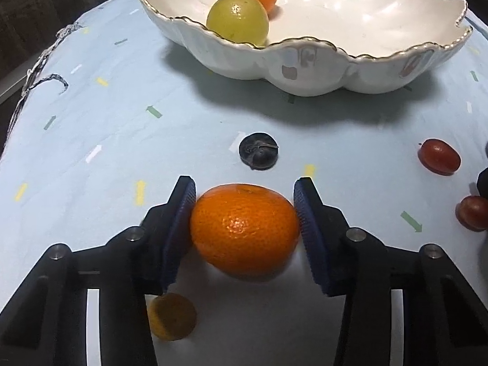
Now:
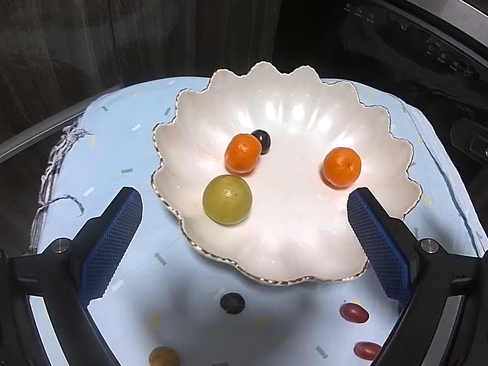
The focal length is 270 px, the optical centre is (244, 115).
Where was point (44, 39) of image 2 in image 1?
out of view
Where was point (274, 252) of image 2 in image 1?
hidden
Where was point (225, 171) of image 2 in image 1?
hidden
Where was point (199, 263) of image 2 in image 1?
[206, 108]
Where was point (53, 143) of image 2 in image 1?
hidden
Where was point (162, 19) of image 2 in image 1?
out of view
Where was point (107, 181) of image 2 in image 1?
[98, 55]
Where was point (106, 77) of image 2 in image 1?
out of view
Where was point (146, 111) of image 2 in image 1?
hidden
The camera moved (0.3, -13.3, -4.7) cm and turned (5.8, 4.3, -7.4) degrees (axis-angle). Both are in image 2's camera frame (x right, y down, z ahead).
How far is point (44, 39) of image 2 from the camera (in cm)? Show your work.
In image 1: out of view, so can't triangulate
Estimated depth ≈ 32.5 cm
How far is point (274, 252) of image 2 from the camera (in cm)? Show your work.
In image 1: hidden, so can't triangulate
Estimated depth ≈ 23.7 cm
